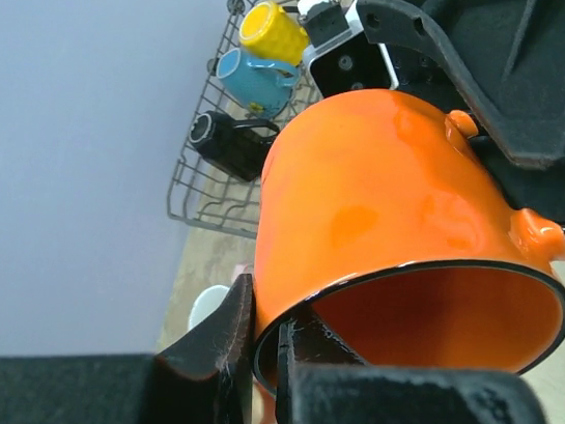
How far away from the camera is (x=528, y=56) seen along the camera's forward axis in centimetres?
11.8

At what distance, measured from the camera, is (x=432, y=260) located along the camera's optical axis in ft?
0.30

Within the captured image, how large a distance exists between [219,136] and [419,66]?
42.4 cm

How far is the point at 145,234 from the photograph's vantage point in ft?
2.20

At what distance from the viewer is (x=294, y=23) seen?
25.79 inches

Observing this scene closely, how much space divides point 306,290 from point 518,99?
3.13 inches

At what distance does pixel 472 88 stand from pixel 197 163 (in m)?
0.64

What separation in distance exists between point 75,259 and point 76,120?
7.83 inches

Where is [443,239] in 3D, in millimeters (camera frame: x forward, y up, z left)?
(96, -7, -39)

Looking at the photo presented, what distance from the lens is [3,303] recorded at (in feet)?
1.72

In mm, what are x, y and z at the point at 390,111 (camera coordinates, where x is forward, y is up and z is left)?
(131, 33, -35)

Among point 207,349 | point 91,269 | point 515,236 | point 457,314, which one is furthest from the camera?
point 91,269

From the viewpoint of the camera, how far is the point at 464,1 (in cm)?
14.8

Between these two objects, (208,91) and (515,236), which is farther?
(208,91)

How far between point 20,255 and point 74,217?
84mm

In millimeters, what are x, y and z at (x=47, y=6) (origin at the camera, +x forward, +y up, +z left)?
(543, 272, 312)

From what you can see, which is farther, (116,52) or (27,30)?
(116,52)

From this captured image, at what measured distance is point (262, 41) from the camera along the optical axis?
24.87 inches

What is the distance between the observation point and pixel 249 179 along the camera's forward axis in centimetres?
65.7

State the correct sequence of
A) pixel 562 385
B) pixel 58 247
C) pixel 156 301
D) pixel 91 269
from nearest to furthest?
pixel 562 385
pixel 58 247
pixel 91 269
pixel 156 301

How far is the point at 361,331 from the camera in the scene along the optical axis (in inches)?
6.41

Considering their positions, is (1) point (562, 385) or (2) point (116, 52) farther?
(2) point (116, 52)
